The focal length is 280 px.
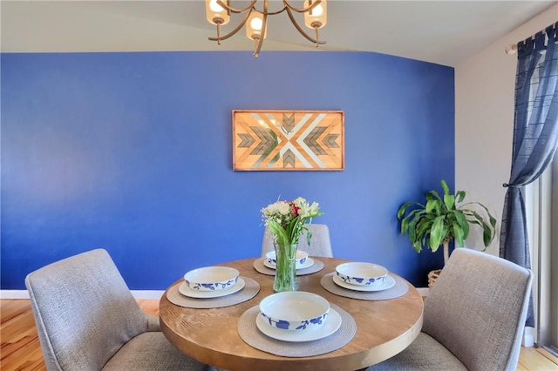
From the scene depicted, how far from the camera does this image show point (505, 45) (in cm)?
208

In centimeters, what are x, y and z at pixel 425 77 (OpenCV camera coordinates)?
(144, -105, 270)

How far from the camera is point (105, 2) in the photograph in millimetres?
2199

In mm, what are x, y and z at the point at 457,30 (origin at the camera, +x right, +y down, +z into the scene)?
(1349, -1178, 2088)

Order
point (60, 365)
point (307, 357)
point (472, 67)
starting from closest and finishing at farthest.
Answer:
point (307, 357) → point (60, 365) → point (472, 67)

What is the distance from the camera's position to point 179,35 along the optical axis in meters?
2.61

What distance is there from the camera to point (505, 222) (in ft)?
6.29

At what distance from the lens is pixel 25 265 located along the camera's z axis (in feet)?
9.04

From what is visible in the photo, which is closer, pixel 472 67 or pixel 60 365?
pixel 60 365

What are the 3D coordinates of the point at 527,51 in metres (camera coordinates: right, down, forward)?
(1.60, -0.86, 1.78)

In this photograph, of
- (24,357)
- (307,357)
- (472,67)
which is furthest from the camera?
(472,67)

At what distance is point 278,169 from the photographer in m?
2.68

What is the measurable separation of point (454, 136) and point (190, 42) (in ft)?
8.93

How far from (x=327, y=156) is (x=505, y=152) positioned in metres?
1.38

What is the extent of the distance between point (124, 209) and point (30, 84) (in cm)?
154

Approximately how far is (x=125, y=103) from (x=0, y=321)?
2.20m

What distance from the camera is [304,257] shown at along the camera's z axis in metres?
1.50

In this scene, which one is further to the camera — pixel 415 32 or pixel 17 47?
pixel 17 47

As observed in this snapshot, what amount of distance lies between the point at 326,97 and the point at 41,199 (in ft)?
9.83

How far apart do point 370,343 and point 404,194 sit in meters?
2.21

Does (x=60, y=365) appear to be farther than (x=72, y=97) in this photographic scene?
No

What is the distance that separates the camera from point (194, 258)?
2.74 metres

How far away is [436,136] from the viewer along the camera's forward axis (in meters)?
2.72
